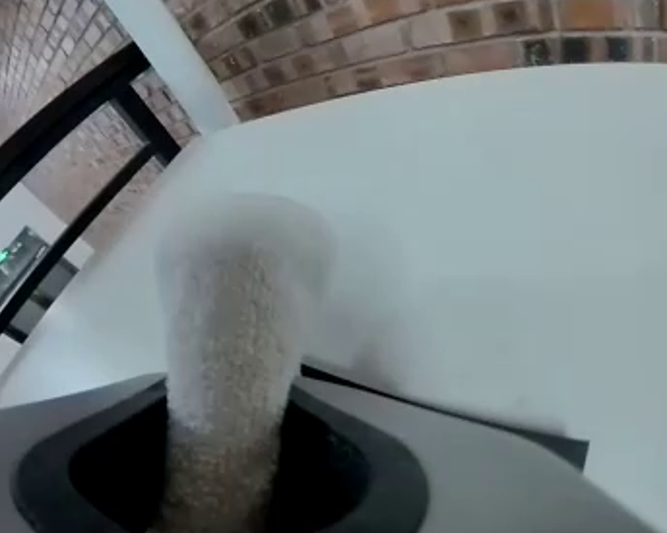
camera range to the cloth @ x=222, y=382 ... 77 millimetres.
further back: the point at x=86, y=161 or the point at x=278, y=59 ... The point at x=86, y=161.
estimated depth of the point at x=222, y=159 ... 322 millimetres.
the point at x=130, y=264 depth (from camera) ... 255 millimetres.
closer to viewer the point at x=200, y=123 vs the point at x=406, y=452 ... The point at x=406, y=452.
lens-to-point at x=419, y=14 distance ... 388 millimetres.
